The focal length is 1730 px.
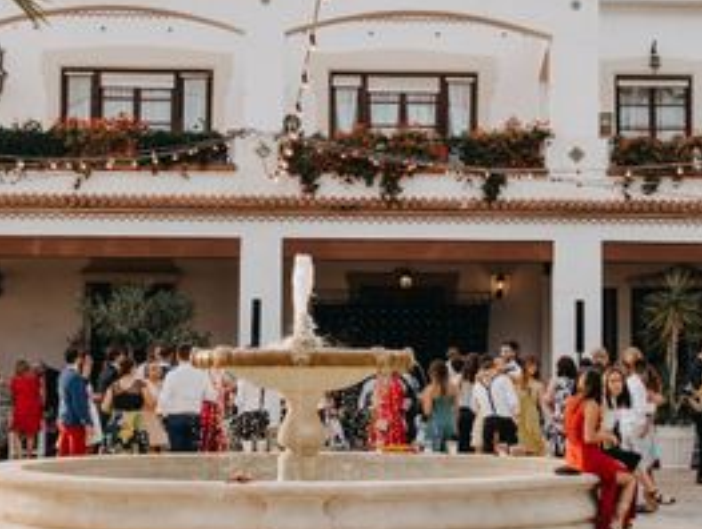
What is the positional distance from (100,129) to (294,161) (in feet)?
9.62

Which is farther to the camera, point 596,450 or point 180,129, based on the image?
point 180,129

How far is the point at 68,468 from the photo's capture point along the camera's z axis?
14883mm

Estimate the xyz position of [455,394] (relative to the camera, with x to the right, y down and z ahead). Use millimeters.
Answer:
(1178, 1455, 19606)

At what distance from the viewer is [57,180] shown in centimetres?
2552

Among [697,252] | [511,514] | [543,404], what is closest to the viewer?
[511,514]

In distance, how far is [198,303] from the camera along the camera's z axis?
1142 inches

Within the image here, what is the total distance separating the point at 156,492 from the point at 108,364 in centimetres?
1367

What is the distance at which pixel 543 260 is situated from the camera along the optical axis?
1029 inches

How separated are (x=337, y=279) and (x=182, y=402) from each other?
35.1 ft

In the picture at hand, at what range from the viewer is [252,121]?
1022 inches

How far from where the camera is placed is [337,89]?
2933 cm

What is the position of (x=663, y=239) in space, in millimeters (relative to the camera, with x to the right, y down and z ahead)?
(4655, -373, 25600)

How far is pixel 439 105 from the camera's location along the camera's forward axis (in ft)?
96.5

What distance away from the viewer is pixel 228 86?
2910 cm

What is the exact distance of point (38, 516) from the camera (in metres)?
12.0

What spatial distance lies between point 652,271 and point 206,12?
332 inches

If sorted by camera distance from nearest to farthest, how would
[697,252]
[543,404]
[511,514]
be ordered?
1. [511,514]
2. [543,404]
3. [697,252]

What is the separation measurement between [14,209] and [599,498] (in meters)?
14.8

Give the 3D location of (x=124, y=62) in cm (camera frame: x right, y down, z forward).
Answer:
(-380, -338, 2908)

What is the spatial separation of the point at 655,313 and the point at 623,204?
182 cm

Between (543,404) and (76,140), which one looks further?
(76,140)

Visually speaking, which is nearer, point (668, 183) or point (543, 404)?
point (543, 404)
